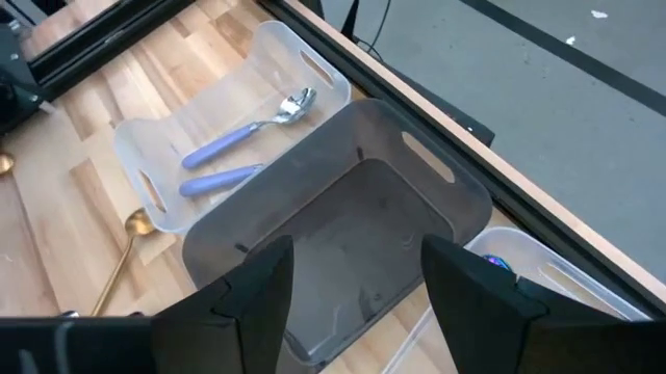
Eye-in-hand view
[INFO] the gold spoon at (139, 228) left/right from fingers (m; positive means right): -0.21
[INFO] range to the dark grey plastic bin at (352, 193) from gripper tips (m): 0.22
[INFO] the long handle at (198, 186) forward separation from the jaw tips along the tool axis (m): 0.24
[INFO] the gold spoon at (139, 228) axial distance ahead of gripper (m): 0.22
